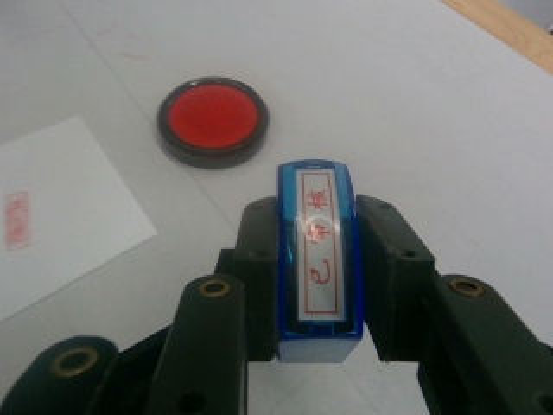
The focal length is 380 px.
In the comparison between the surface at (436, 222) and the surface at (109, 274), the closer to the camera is the surface at (109, 274).
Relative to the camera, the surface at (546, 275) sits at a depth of 20.8 cm.
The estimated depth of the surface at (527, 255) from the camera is 21.4 cm.
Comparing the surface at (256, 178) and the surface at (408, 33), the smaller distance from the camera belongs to the surface at (256, 178).
